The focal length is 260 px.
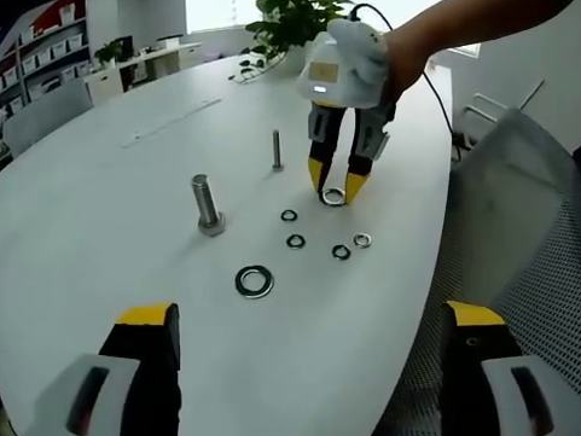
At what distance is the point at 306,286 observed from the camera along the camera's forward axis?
8.91 inches

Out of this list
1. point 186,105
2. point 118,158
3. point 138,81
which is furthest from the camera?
point 138,81

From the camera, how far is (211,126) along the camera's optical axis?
49.0 centimetres

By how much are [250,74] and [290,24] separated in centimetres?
24.8

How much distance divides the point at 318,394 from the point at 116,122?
29.87 inches

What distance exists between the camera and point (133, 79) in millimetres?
2269

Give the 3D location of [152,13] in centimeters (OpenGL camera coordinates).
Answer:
(-244.3, 339.5, -284.0)

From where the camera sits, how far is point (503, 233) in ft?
0.679

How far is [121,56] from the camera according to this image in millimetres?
2121

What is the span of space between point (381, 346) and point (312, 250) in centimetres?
11.6

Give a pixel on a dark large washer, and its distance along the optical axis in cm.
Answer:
(333, 197), 31.7 cm

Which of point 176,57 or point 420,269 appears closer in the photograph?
point 420,269

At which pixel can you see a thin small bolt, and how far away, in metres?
(277,156), 0.349 metres

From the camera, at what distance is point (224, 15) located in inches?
100.14

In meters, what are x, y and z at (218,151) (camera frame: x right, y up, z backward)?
(-0.123, 0.110, -0.408)

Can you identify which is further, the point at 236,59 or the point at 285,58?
the point at 236,59

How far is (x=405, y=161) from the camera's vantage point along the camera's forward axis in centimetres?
38.2

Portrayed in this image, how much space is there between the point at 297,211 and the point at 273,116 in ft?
1.005

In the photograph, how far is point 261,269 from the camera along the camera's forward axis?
0.788ft

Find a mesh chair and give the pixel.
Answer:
[530, 228]
